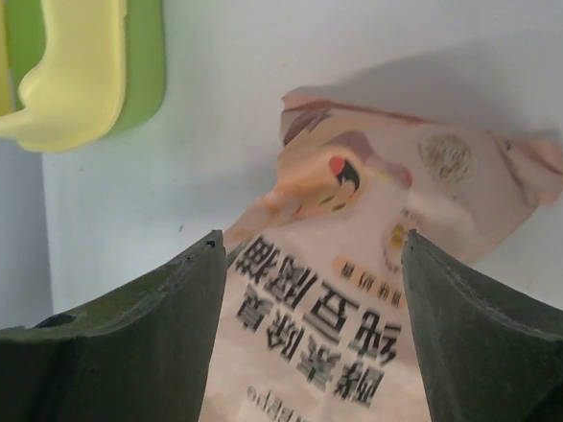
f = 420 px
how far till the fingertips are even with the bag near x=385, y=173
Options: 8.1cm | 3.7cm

8.1cm

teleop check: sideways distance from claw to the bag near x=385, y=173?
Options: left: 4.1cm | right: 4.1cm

right: 4.1cm

